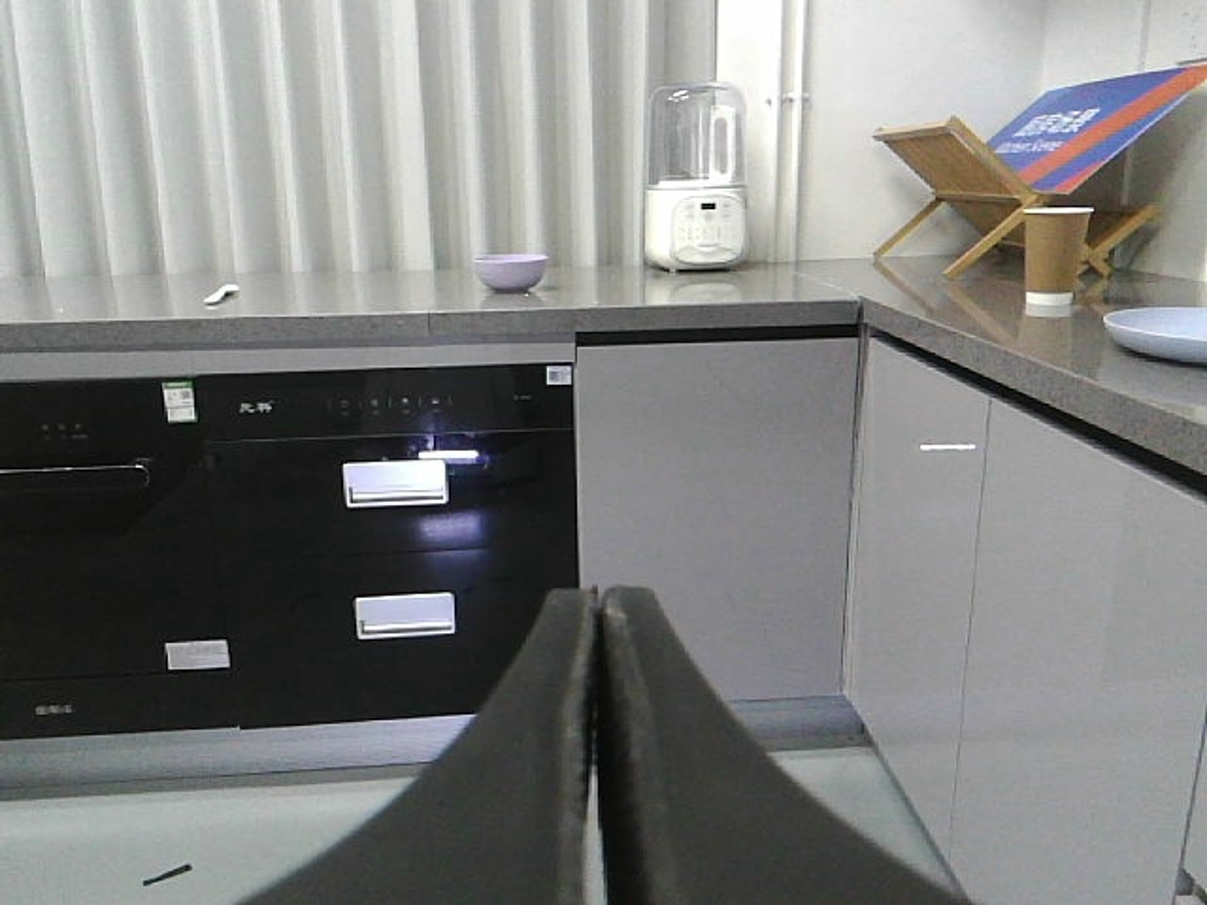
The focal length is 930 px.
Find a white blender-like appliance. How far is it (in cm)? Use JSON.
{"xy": [694, 181], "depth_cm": 184.5}
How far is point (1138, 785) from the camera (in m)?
0.829
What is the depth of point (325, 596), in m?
1.551
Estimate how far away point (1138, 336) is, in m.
0.982
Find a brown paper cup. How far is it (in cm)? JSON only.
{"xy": [1057, 255], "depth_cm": 131.8}
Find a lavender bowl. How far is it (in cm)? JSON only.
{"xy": [508, 270], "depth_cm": 157.8}
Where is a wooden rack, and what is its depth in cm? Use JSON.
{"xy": [992, 181], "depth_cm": 161.9}
